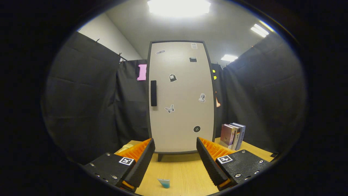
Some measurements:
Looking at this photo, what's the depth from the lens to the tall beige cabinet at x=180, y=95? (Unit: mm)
The depth is 449 millimeters.
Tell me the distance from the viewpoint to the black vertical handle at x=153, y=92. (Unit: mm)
About 425 millimeters.
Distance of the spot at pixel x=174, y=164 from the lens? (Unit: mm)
Approximately 488 millimeters.
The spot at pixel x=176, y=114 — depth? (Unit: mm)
Looks like 446 millimeters.
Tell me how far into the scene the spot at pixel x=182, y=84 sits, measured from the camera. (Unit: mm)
Looks like 450 millimeters.
